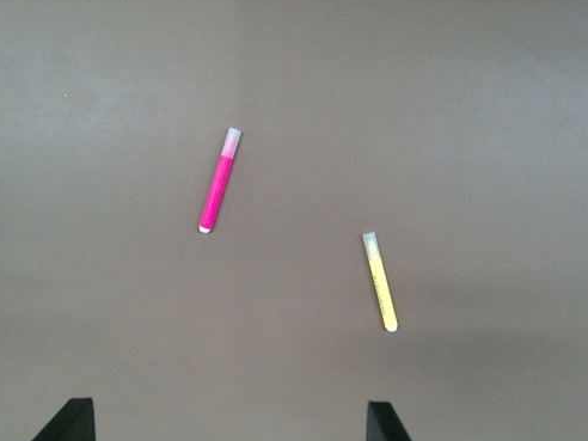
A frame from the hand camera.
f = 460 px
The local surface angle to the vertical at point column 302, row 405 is 90°.
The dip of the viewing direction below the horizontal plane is 84°.
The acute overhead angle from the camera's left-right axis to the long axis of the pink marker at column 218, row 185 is 72°.
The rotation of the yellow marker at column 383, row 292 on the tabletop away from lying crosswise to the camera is 75°.
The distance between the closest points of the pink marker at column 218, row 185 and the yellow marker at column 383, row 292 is 18.2 cm.
